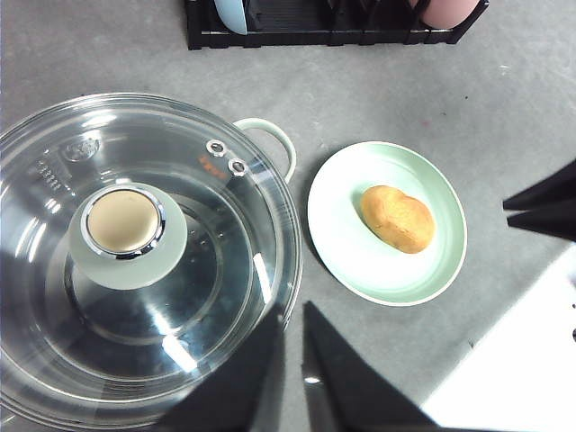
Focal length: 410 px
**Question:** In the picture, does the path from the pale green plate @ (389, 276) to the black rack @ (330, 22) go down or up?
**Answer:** Up.

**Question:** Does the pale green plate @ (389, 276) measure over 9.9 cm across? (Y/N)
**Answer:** Y.

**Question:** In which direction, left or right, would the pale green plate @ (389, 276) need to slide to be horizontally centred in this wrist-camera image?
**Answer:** Left.

